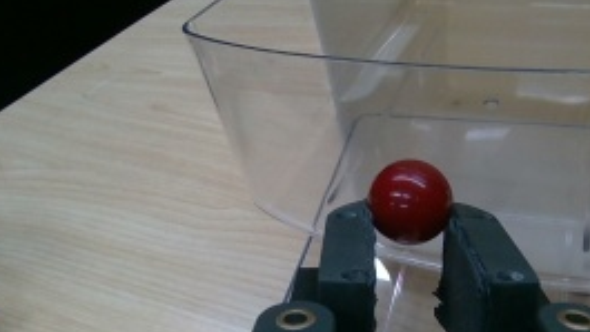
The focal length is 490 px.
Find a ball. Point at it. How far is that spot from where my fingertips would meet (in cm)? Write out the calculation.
Where the fingertips would meet: at (407, 241), depth: about 11.2 cm
Ball: at (410, 201), depth: about 10.3 cm
Ahead = object depth - fingertip depth = 10.3 - 11.2 = -0.9 cm
Right of the fingertips: about 0.0 cm
Down from the fingertips: about -0.9 cm
Total distance = sqrt(ahead^2 + right^2 + down^2) = sqrt((-0.9)^2 + 0.0^2 + (-0.9)^2) = 1.3 cm
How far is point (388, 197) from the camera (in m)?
0.106
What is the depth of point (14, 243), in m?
0.323
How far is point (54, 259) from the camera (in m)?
0.307
